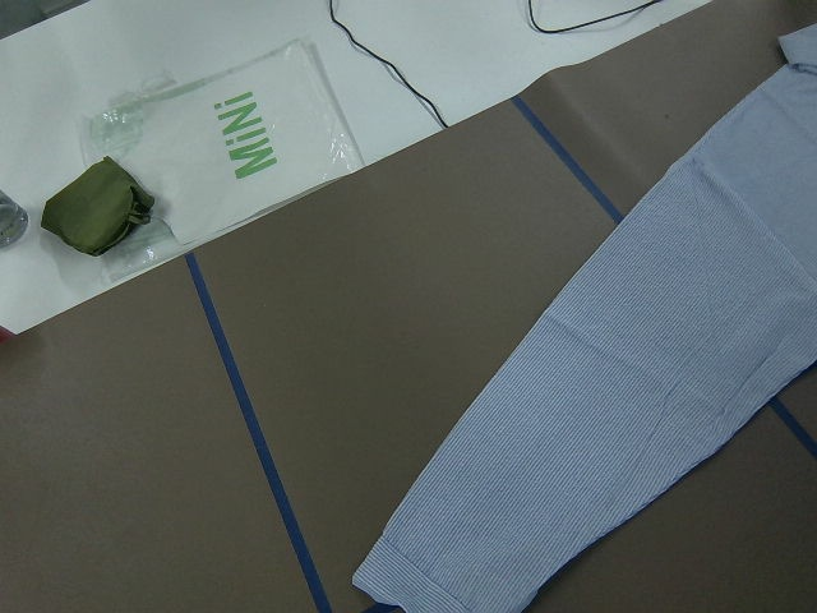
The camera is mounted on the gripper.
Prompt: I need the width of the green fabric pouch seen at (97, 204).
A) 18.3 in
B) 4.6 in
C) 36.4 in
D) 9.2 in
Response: B)

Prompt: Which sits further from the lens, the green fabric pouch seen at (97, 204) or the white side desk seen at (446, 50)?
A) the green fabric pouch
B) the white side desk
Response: B)

